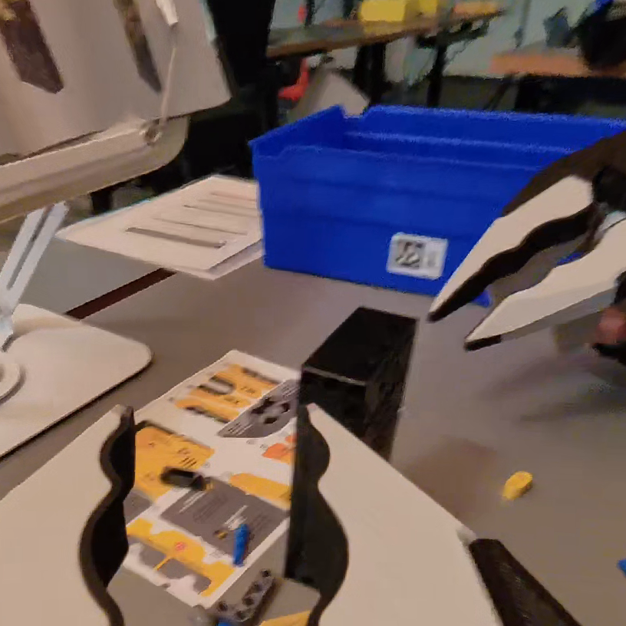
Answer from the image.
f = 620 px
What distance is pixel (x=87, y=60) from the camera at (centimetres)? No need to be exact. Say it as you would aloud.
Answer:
Thirty-three centimetres
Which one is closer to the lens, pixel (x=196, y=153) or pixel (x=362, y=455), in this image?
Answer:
Pixel (x=362, y=455)
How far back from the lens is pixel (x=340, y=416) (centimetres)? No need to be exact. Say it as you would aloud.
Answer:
Twenty-one centimetres
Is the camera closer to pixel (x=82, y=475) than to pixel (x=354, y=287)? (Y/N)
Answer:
Y
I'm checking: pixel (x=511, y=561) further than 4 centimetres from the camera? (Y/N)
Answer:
Y
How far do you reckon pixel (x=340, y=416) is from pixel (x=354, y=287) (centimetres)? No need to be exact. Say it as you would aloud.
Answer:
Thirty-five centimetres
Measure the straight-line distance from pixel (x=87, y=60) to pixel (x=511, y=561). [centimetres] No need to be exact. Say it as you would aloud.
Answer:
Thirty-two centimetres
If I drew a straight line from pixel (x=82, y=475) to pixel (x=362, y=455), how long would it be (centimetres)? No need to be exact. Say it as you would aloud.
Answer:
Five centimetres
